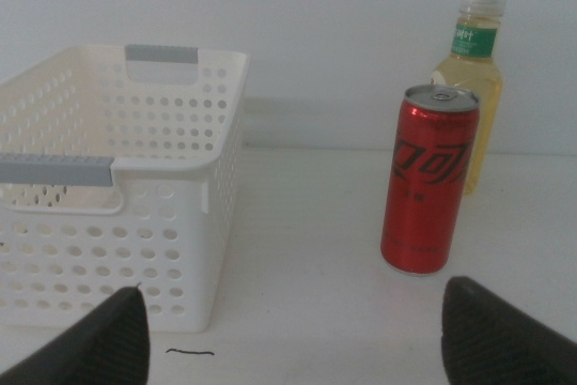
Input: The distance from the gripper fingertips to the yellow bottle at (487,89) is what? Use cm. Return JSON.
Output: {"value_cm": 40.8}
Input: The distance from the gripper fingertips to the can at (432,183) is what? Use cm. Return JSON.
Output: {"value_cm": 25.7}
